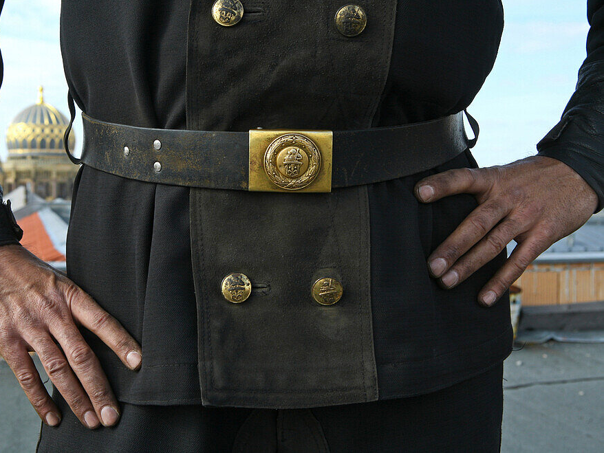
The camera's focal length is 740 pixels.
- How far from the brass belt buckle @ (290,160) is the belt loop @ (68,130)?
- Roughly 25.2 cm.
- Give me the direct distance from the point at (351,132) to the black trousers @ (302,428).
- It comes to 22.7 cm.
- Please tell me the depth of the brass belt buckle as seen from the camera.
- The brass belt buckle sits about 52.3 cm away.
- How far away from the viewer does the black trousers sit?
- Estimated at 56.1 cm.
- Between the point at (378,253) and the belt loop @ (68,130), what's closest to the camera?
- That's the point at (378,253).
